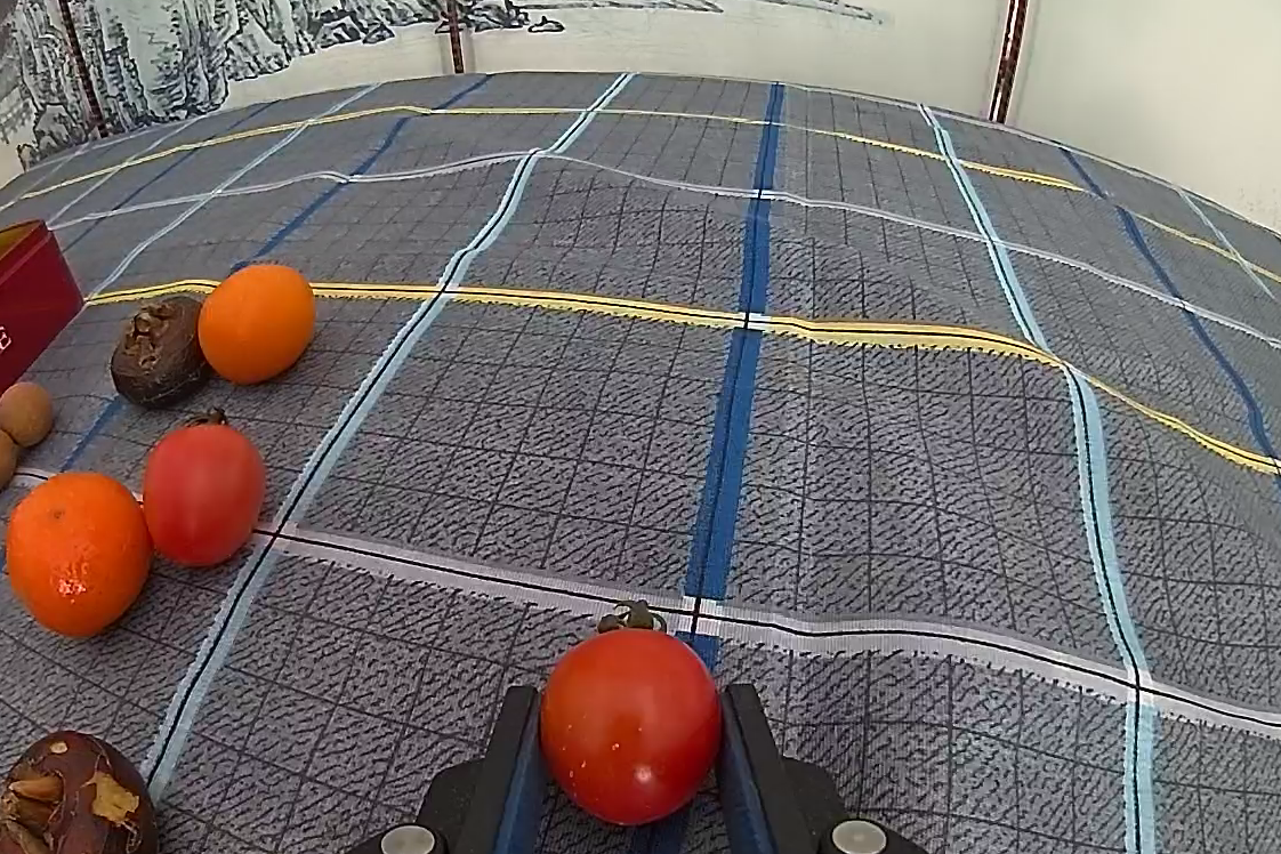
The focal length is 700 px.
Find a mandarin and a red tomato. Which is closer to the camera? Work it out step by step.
Mandarin: pixel (73, 550), depth ≈ 12.2 cm
Red tomato: pixel (633, 726), depth ≈ 9.9 cm
Depths: 9.9 < 12.2
Answer: red tomato
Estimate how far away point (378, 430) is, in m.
0.18
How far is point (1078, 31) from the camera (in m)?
0.37
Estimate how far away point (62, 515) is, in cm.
12.3
